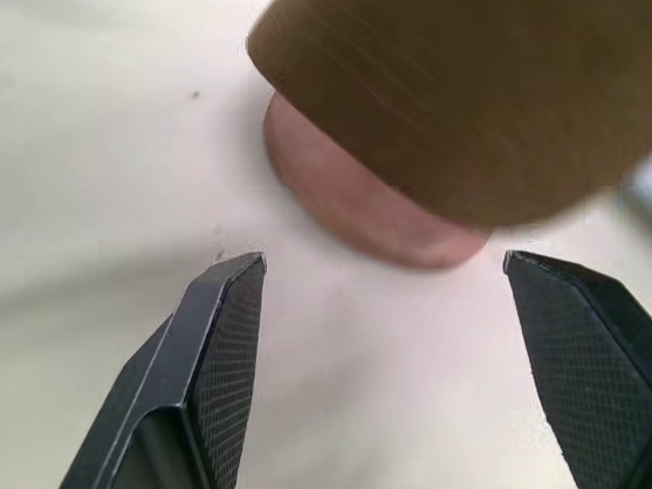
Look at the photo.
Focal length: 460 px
Operator: Range to point (245, 394)? [metres] Number only.
Robot: 0.078
Operator: Does point (539, 269) sit beyond the 0.06m mark from the camera?
Robot: yes
Operator: Am I right that point (608, 462) is closer to the camera than point (263, 140), or not?
Robot: yes
Operator: From where this photo was taken, how far away is point (622, 465)? [metres] Number only.
Robot: 0.063
